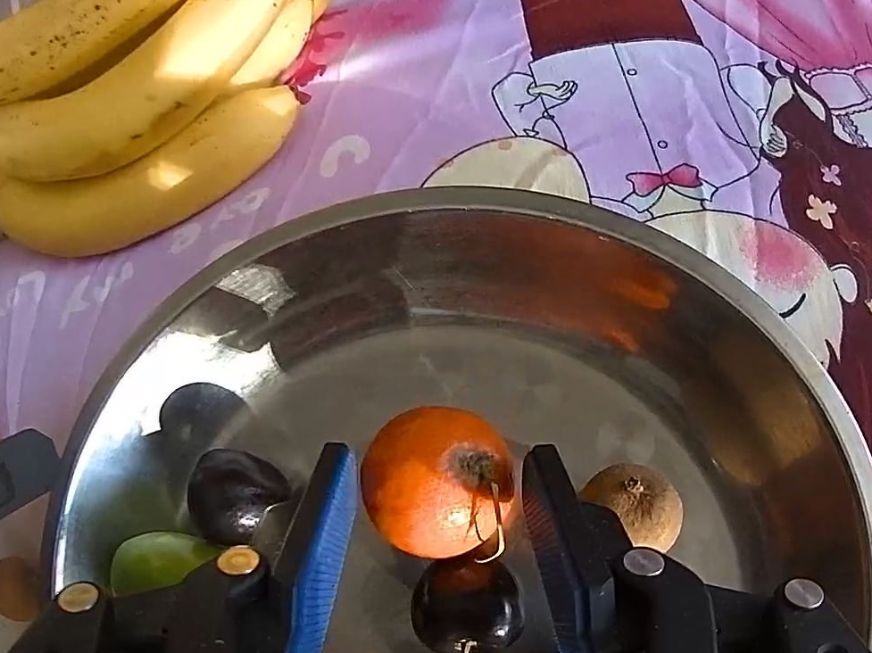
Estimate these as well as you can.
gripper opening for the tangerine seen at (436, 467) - 31 mm
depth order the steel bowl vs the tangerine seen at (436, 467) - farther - The steel bowl
